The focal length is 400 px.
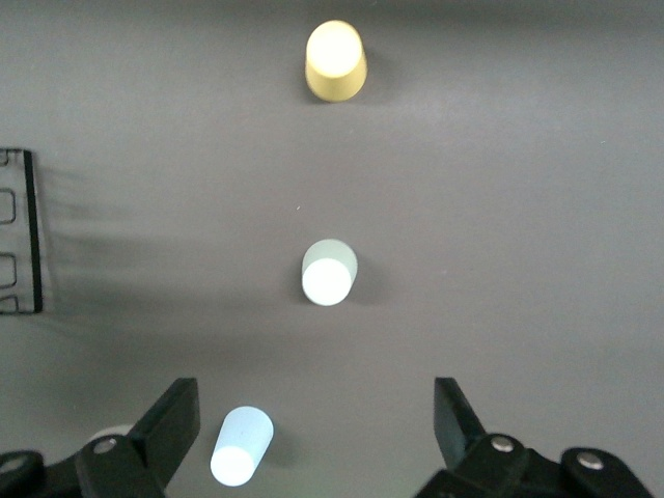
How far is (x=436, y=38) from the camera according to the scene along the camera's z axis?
497 millimetres

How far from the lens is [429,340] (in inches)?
22.30

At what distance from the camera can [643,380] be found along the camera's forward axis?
1.862 feet

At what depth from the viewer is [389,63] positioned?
0.504 m

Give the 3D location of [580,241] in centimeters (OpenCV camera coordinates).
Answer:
(33.0, -1.3, 53.6)

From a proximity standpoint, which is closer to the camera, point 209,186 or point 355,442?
point 209,186

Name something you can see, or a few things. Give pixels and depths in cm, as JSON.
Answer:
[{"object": "yellow cup", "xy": [336, 61], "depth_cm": 42.4}, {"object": "rack", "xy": [32, 232], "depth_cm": 55.3}, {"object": "blue cup", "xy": [242, 446], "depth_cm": 51.2}, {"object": "green cup", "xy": [329, 273], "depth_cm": 46.4}]

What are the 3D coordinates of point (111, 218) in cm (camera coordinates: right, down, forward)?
(-30.7, -4.4, 54.9)

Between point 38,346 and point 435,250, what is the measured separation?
23.20 inches

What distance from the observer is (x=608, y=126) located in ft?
1.670

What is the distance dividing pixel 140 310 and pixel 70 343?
12.2 centimetres

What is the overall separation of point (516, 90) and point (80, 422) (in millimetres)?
779

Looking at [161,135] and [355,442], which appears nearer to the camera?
[161,135]

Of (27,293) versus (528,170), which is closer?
(528,170)

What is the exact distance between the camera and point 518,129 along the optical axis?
20.19 inches

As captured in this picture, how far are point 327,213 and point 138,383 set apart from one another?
1.238 feet

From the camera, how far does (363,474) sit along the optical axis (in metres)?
0.608

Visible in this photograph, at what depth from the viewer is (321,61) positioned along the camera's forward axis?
0.424 meters
